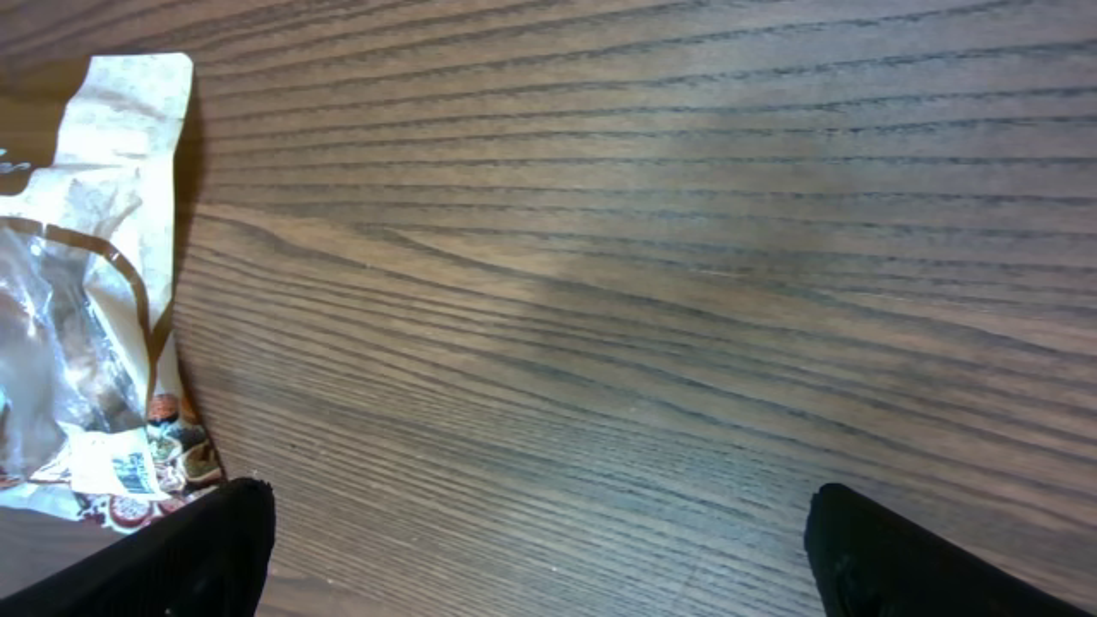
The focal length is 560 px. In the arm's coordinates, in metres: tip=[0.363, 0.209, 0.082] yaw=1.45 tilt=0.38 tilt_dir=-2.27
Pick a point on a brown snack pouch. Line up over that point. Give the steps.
Brown snack pouch: pixel (108, 456)
Going straight down, the gripper lands at: (634, 357)
Gap right in the picture ≈ -0.221 m
Gap up in the picture ≈ -0.061 m
Picture right, in the arm's axes = (cos(yaw), sin(yaw)) = (cos(1.45), sin(1.45)) = (0.121, 0.993)
Picture up, in the arm's axes = (-sin(yaw), cos(yaw)) = (-0.993, 0.121)
Move = gap right × picture right + gap up × picture up = -0.221 × (0.121, 0.993) + (-0.061) × (-0.993, 0.121) = (0.034, -0.227) m
Target = tip + move = (0.363, 0.209) + (0.034, -0.227) = (0.397, -0.018) m
Length of the move = √(0.034² + (-0.227)²) = 0.230 m
Already lined up (within 0.02 m)? 0.230 ≥ 0.02, so no
